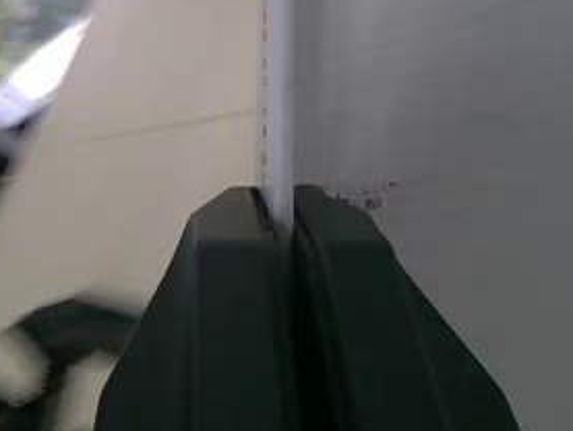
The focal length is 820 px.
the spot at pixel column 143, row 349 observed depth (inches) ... 3
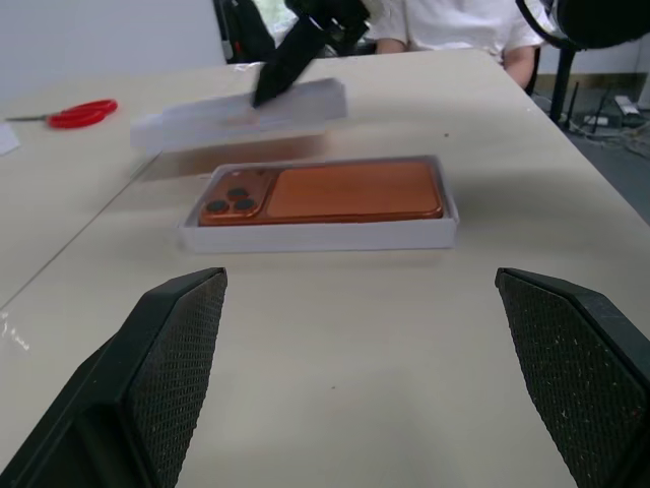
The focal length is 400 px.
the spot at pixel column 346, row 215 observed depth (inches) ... 10
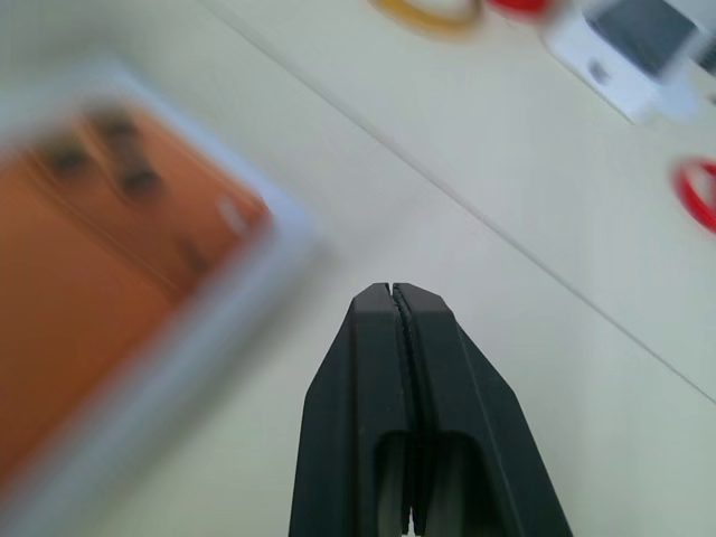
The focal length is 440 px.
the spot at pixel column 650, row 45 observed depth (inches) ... 14
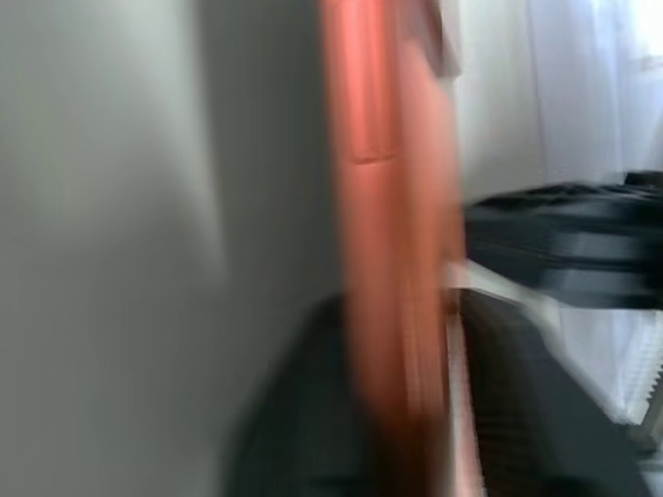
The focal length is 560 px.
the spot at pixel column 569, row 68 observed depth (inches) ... 9
